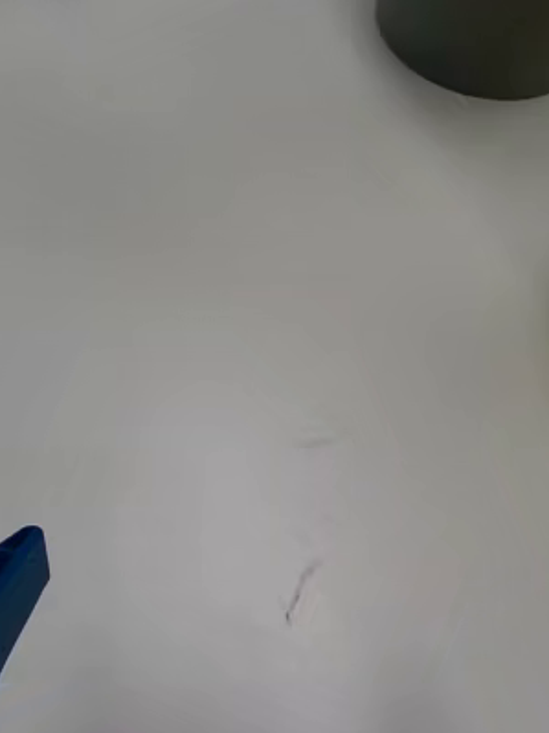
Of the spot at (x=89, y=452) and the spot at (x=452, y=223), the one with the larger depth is the spot at (x=452, y=223).
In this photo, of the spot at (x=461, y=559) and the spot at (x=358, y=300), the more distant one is the spot at (x=358, y=300).
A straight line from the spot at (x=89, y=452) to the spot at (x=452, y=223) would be 9 inches long.
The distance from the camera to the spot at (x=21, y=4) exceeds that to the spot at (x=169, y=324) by 4 inches.
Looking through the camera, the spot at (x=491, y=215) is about 16 inches away.
